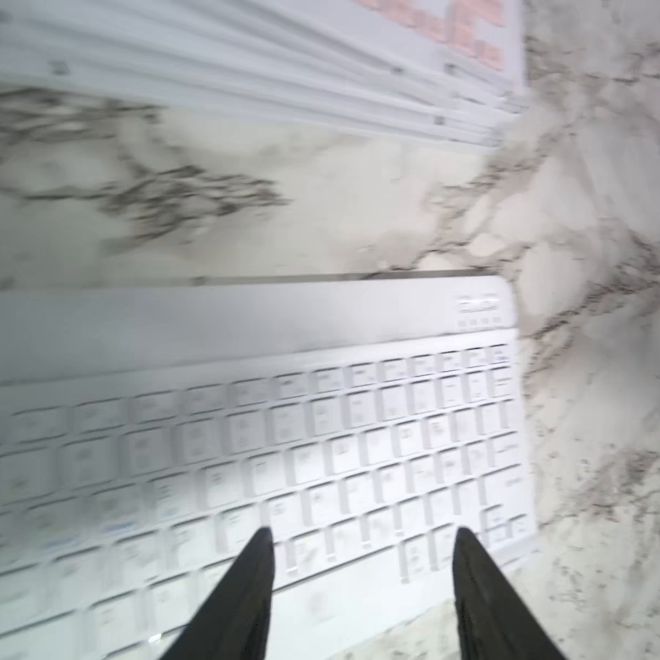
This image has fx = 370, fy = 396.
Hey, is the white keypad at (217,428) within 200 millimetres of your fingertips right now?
yes
